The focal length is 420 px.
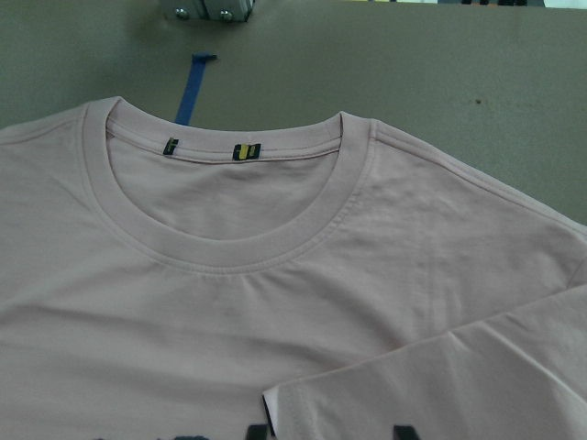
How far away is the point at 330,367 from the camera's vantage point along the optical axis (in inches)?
8.55

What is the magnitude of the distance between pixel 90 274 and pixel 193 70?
15.2 cm

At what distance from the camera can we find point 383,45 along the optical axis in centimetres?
28.5

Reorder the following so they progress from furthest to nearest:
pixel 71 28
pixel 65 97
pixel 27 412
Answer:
pixel 71 28 → pixel 65 97 → pixel 27 412

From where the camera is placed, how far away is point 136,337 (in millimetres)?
234

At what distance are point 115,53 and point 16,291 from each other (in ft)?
0.581

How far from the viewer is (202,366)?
22.5 cm

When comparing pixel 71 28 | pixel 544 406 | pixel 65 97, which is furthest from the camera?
pixel 71 28

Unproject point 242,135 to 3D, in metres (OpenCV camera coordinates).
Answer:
(-0.034, -0.054, 0.273)

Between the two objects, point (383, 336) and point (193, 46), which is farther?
point (193, 46)

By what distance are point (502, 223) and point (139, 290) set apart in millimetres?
207

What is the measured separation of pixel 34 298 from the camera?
247 millimetres

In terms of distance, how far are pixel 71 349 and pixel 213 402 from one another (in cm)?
8.6

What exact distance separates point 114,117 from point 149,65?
0.152 ft

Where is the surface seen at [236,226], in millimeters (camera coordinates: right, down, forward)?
(-35, 5, 251)

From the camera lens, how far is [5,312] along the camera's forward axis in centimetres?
24.6

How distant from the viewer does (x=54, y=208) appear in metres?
0.269

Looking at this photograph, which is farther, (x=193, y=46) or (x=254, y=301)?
(x=193, y=46)

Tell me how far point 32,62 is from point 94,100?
0.068 m

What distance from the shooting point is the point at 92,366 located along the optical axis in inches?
9.08

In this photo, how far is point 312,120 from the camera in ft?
0.890

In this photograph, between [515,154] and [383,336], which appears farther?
[515,154]

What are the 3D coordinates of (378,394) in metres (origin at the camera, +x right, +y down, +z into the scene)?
(0.041, 0.087, 0.209)
